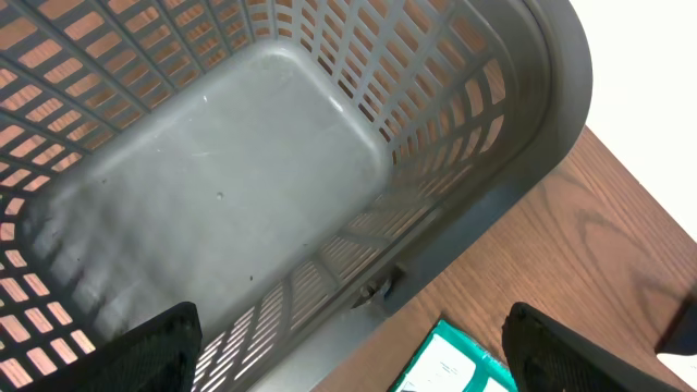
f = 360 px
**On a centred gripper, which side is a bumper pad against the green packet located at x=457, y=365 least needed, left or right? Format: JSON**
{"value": "left"}

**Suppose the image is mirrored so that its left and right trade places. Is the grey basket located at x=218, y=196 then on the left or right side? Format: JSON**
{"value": "right"}

